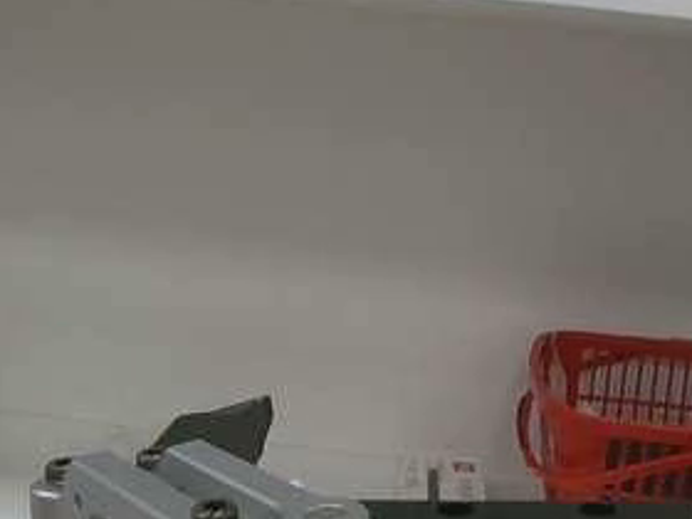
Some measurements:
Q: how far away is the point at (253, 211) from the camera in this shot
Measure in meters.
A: about 0.704 m
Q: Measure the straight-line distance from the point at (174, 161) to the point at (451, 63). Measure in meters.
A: about 0.210 m
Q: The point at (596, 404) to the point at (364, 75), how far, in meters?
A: about 0.283 m
